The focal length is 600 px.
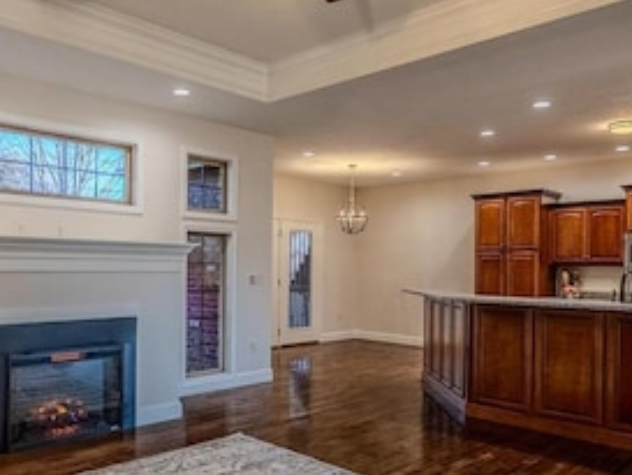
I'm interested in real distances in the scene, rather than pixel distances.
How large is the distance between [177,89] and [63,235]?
158 cm

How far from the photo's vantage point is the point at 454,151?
8096 millimetres

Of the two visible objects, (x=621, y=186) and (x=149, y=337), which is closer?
(x=149, y=337)

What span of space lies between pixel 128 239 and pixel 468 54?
3251 mm

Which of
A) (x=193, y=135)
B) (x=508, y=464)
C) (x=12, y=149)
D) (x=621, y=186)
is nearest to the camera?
(x=508, y=464)

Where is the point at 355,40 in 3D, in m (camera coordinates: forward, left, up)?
(4.80, -0.29, 1.53)

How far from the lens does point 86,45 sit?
421 centimetres

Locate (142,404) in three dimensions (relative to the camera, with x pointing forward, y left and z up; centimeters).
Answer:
(488, 147, -141)

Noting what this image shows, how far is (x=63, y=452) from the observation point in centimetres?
399

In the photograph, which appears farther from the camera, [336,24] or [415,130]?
[415,130]

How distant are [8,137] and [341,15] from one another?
2818 millimetres

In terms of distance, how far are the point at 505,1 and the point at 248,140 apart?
328 cm

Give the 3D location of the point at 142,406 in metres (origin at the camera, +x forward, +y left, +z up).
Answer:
(4.87, 1.47, -1.43)

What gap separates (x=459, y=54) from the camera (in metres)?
4.33

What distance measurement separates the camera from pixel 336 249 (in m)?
10.8

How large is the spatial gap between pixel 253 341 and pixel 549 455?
3.35 metres

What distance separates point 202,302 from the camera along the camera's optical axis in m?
6.31

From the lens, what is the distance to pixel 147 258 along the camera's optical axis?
5.05 meters

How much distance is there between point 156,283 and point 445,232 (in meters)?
6.10

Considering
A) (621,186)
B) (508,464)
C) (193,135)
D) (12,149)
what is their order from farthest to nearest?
1. (621,186)
2. (193,135)
3. (12,149)
4. (508,464)

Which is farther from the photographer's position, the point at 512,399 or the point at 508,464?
the point at 512,399

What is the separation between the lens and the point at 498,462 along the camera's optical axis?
4011 millimetres

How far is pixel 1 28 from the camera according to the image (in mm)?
3807
